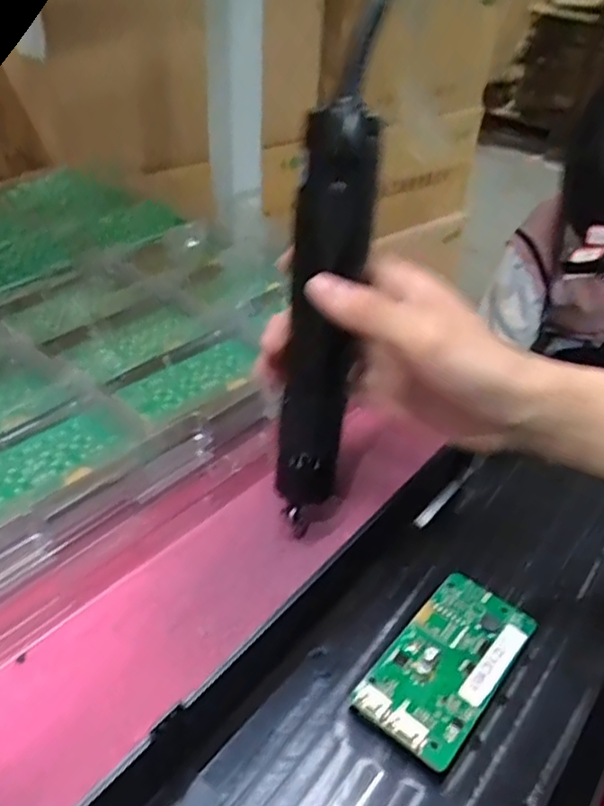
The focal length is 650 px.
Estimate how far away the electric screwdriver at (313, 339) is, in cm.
32.8
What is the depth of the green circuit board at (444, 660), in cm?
30.2
